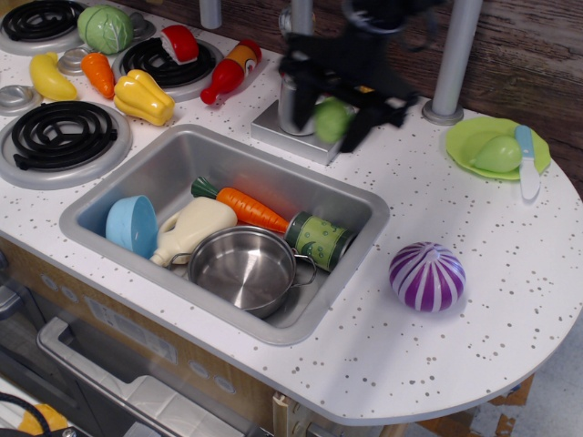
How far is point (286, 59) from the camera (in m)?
0.40
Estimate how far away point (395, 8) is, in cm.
32.9
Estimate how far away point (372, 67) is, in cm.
36.4
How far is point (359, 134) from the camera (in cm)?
40.4
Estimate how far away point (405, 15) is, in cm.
33.2
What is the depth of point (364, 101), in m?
0.40
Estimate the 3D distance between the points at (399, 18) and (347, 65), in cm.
4.5
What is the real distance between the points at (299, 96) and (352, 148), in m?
0.06
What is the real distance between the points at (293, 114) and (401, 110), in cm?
8.1
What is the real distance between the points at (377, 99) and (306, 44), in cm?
6.3
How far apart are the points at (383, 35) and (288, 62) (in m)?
0.08
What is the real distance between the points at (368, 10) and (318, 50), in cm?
5.9
